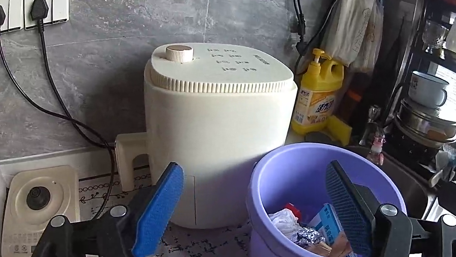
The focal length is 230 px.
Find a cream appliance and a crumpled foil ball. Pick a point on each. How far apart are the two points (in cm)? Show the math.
Cream appliance: at (219, 135), depth ≈ 25.4 cm
Crumpled foil ball: at (308, 238), depth ≈ 23.6 cm
Gap in the image plane ≈ 16.1 cm
Depth gap = 25.4 - 23.6 = 1.8 cm
Total distance = √(gap in the image plane² + depth gap²) = √(16.1² + 1.8²) = 16.2 cm
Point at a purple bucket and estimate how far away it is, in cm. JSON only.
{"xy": [283, 255], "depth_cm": 17.3}
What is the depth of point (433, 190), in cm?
46.8
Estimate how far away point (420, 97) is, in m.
0.577
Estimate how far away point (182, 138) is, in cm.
24.9
